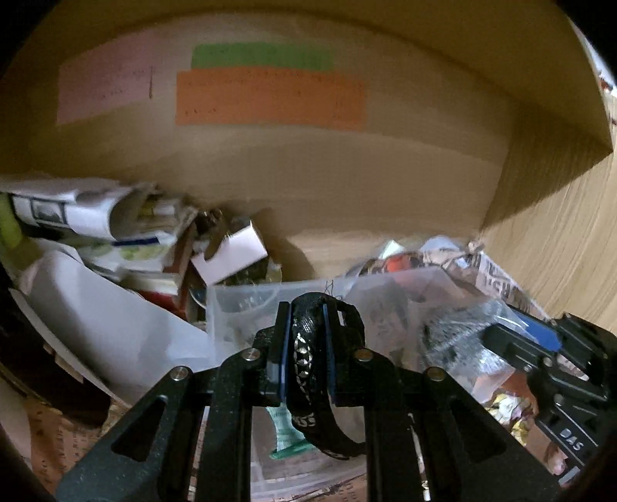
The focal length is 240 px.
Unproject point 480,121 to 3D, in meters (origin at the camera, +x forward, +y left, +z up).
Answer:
(0.256, -0.269, 0.201)

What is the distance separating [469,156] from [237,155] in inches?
13.56

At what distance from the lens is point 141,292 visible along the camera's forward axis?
0.571 feet

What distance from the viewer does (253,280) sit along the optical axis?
0.252 metres

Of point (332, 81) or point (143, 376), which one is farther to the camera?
point (332, 81)

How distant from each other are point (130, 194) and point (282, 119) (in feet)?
0.574

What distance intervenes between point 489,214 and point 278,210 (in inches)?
16.08

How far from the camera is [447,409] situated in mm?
46

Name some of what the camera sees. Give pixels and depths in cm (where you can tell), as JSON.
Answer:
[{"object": "black-edged cloth face mask", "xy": [309, 348], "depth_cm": 9.4}, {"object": "clear plastic box", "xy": [270, 297]}, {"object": "small white box", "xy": [231, 255], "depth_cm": 22.0}]

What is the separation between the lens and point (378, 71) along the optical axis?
20.3 centimetres

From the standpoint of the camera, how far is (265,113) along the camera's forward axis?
0.215 metres

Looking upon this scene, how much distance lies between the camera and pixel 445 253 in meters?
0.407

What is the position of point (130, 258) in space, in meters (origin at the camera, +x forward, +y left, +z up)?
(0.145, 0.137, -0.007)

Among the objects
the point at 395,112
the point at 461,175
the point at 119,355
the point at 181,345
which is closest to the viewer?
the point at 119,355

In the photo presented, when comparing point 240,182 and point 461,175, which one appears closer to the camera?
point 240,182

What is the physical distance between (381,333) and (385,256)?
0.147 meters

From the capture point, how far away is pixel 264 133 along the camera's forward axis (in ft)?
0.749

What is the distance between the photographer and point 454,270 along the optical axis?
1.291ft
